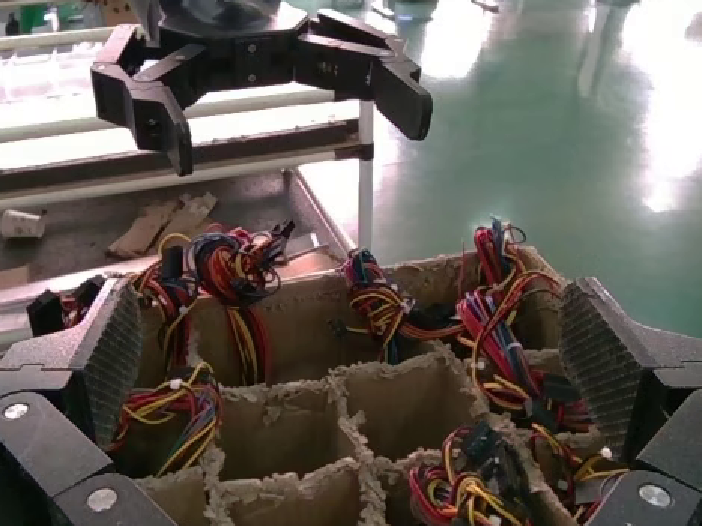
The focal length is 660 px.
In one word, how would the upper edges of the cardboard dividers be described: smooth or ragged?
Ragged
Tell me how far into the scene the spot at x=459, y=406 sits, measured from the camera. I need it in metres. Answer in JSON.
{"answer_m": 0.458}
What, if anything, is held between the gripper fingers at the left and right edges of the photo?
Nothing; they are open
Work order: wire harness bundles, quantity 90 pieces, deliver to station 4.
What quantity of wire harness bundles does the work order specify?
90 pieces
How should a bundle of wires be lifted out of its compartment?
Slowly, without snagging or pulling individual wires
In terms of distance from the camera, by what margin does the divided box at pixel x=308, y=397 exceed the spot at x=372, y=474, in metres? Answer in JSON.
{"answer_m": 0.062}
